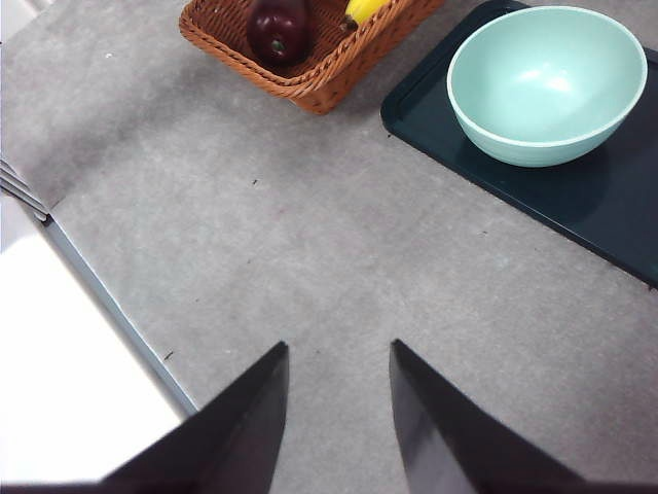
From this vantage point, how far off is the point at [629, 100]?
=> 0.280 m
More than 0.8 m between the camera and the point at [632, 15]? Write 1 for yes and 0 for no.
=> 0
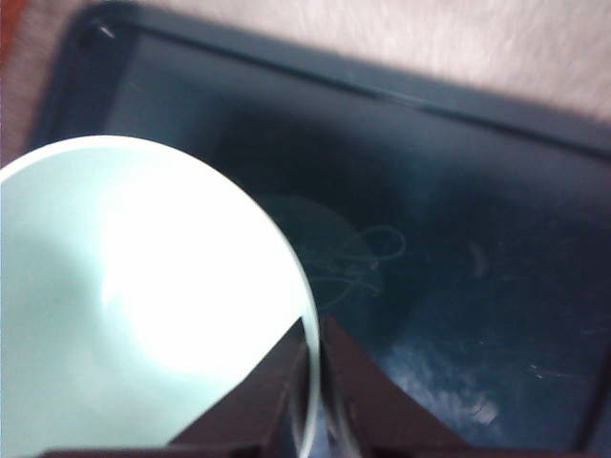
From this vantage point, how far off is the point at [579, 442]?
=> 0.142 m
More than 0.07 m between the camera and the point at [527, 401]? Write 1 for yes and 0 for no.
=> 1
